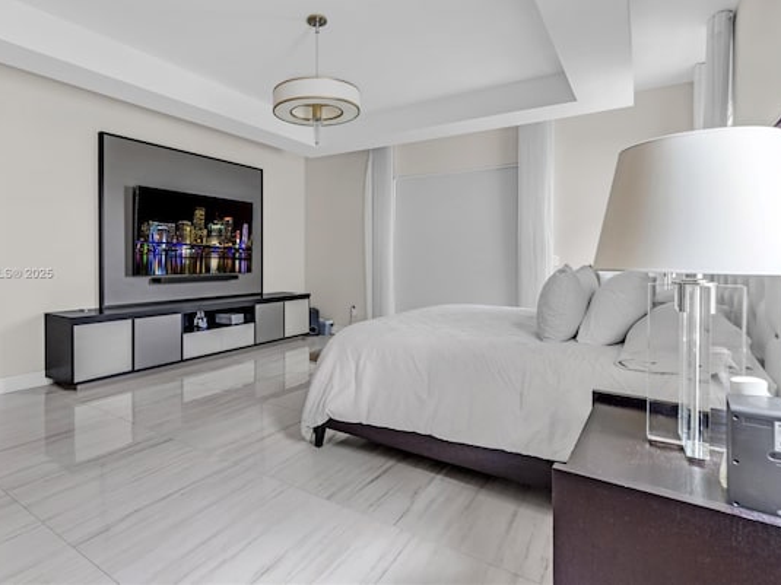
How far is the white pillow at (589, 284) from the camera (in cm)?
243.8
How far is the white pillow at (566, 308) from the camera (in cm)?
214.1
